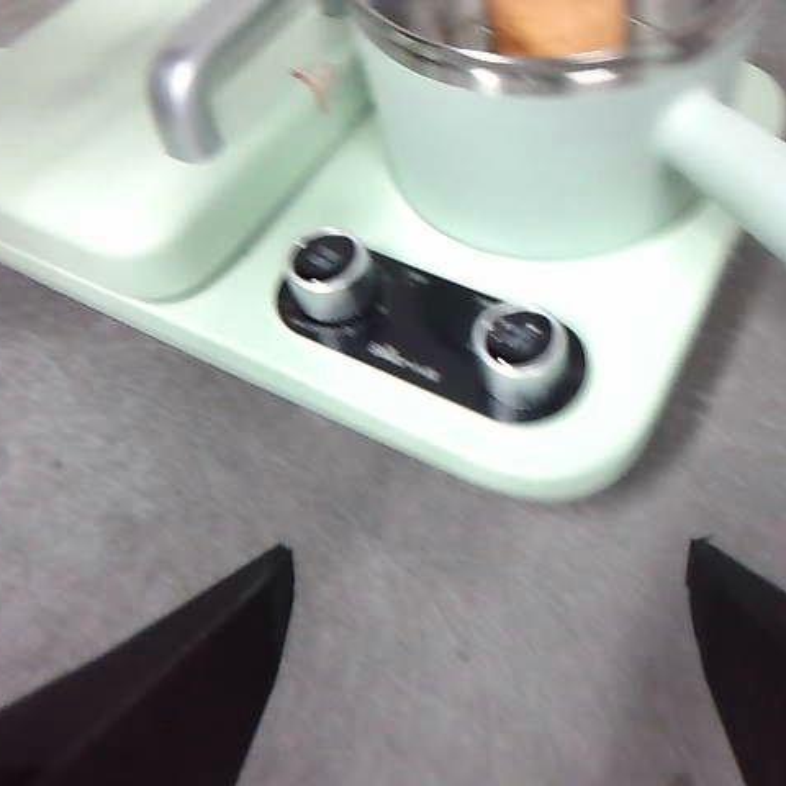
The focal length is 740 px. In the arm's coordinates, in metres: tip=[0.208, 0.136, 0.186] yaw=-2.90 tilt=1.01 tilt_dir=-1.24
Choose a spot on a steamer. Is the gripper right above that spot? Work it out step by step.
Steamer: at (523, 156)
Where the gripper would land: (544, 763)
Error right in the image ≈ 0.005 m (measured parallel to the ground, though from here the point appears left of the landing spot)
Error up in the image ≈ 0.177 m
Image right, in the arm's axes = (cos(yaw), sin(yaw)) = (cos(-2.90), sin(-2.90)) = (-0.971, -0.239)
Image up, in the arm's axes = (-sin(yaw), cos(yaw)) = (0.239, -0.971)
Move = error right * image right + error up * image up = 0.005 * (-0.971, -0.239) + 0.177 * (0.239, -0.971) = (0.037, -0.173) m
Target = tip + move = (0.208, 0.136) + (0.037, -0.173) = (0.245, -0.037) m
Length of the move = sqrt(0.037^2 + (-0.173)^2) = 0.177 m
Lined up (within 0.02 m)? 0.177 >= 0.02, so no
